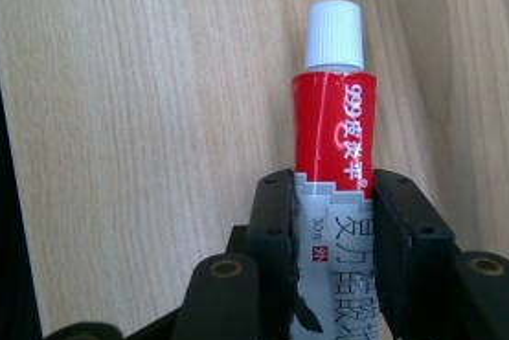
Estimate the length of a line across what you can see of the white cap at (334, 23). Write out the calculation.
Actual span ≈ 1.4 cm
Opposite edges: (334, 0), (334, 65)
Span in pixels = 65 − 0 = 65 px
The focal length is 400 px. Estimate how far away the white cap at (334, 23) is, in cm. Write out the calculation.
Depth = focal length × actual span / span in pixels = 400 × 1.4 / 65 = 8.6 cm
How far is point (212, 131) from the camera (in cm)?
11.2
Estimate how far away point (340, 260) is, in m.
0.083
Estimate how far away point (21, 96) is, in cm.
11.3
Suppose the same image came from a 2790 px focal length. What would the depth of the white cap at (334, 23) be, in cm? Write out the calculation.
Depth = focal length × actual span / span in pixels = 2790 × 1.4 / 65 = 60.1 cm
